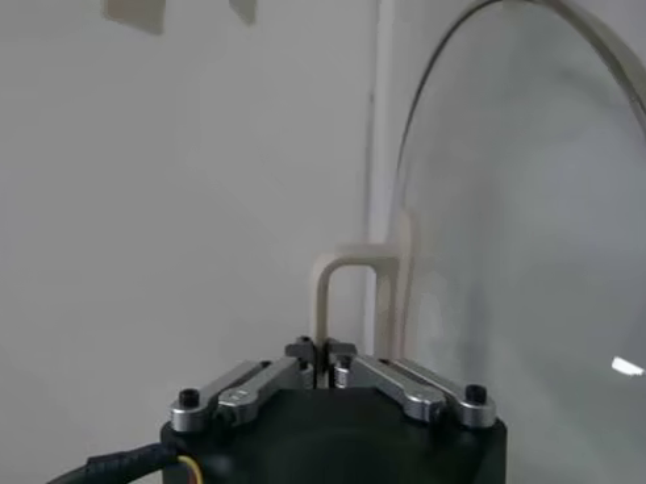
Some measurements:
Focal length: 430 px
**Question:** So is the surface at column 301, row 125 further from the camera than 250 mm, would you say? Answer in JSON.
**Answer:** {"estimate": true}

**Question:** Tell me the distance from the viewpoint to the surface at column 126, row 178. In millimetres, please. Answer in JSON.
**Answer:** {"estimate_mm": 558}

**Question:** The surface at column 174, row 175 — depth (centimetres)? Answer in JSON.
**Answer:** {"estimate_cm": 56.2}

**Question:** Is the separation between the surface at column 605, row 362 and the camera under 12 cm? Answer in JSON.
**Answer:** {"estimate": false}

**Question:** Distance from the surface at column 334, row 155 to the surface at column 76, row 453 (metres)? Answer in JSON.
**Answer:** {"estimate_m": 0.613}

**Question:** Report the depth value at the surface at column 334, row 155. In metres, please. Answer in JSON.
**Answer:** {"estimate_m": 0.571}

